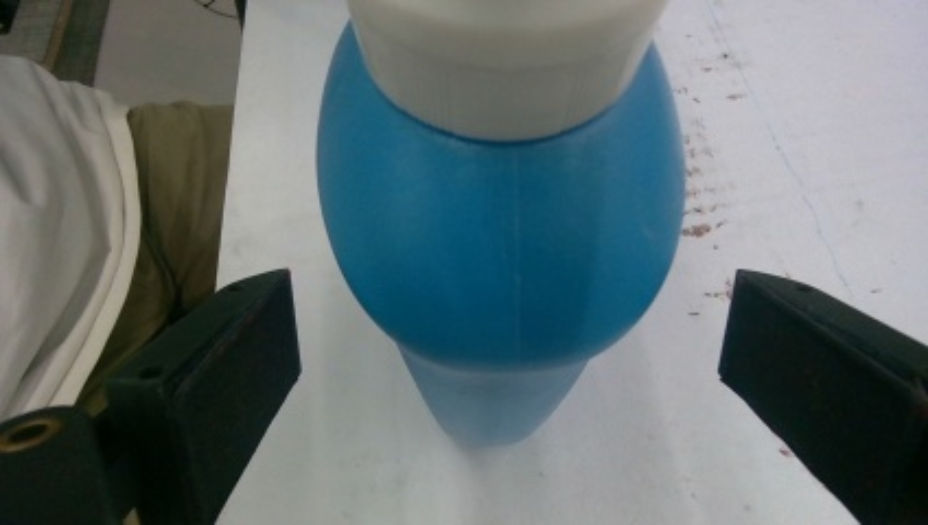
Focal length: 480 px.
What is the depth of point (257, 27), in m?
0.30
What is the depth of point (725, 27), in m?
0.30
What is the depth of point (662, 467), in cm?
19.6
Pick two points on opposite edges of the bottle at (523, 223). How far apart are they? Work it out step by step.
Real span ≈ 4.5 cm
Edge pixels: (327, 223), (679, 223)
Span in the image = 679 - 327 = 352 px
